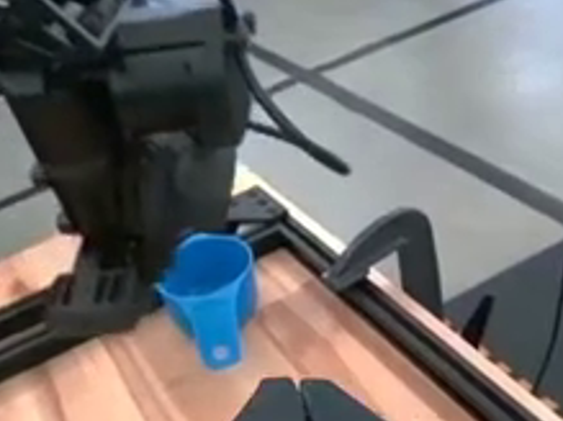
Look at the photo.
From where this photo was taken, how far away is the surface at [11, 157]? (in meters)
2.935
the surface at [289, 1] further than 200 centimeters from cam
Yes
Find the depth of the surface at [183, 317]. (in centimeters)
62.0
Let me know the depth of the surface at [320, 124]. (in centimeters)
279.7
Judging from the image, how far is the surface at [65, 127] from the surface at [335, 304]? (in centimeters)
28.4
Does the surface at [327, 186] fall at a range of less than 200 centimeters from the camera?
No
